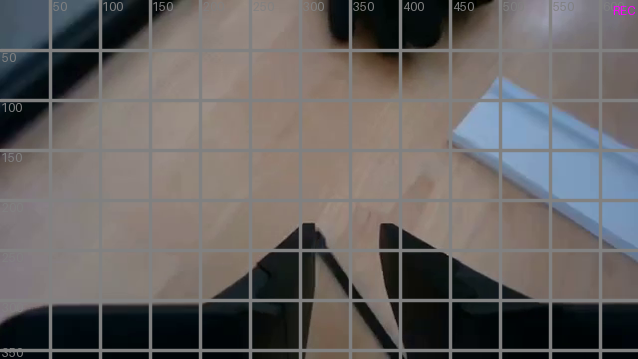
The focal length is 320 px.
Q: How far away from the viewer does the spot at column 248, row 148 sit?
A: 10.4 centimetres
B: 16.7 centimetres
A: B
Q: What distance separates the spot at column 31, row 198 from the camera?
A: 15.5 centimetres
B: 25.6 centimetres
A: A
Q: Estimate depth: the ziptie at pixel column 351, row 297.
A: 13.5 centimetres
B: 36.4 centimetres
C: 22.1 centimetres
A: A
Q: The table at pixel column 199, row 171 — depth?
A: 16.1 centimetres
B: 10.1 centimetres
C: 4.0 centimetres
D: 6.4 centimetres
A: A
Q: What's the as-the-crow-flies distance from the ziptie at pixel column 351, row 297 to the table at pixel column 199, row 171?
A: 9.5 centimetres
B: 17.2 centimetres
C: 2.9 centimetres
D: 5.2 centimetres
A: A
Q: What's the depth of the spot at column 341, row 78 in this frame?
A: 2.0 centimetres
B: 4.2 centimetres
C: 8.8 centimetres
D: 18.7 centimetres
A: D
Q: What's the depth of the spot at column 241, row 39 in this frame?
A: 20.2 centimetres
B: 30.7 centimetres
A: A
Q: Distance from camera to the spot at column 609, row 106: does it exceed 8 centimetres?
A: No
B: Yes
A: B
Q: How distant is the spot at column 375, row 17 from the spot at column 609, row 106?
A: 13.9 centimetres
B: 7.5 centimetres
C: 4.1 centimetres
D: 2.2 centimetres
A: A
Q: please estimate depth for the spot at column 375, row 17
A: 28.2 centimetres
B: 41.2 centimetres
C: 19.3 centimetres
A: C
